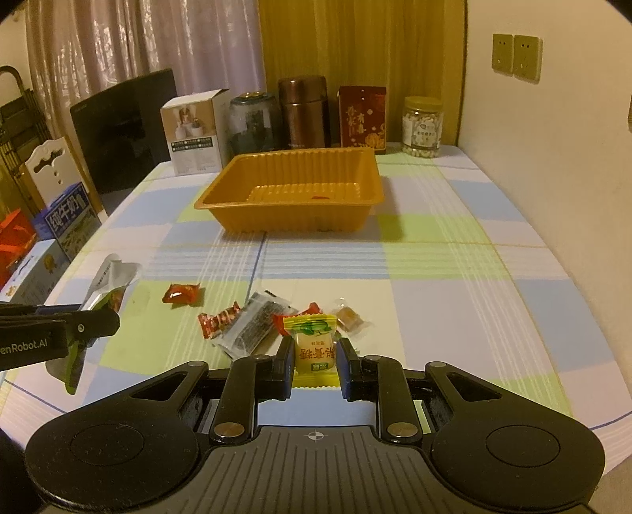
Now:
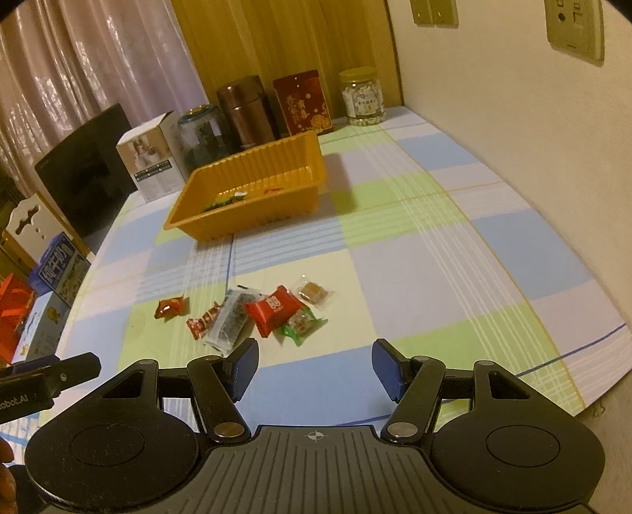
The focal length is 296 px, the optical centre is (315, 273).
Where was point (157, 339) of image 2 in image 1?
[159, 325]
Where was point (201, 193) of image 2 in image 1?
[240, 181]
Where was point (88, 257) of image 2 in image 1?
[100, 215]
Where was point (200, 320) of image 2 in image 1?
[215, 318]
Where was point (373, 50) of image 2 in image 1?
[442, 83]
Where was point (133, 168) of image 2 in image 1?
[172, 136]
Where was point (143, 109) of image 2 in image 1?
[192, 81]
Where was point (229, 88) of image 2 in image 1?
[293, 82]
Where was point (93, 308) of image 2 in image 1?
[94, 270]
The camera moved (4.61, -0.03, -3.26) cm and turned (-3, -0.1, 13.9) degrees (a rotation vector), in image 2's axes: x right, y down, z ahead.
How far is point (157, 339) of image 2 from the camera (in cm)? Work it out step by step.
Same point in image 1: (159, 325)
Lens distortion: too large to triangulate
Depth by eye ≈ 36.0 cm
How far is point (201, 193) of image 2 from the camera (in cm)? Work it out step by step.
Same point in image 1: (240, 181)
Lens distortion: too large to triangulate
Depth by eye ≈ 55.3 cm
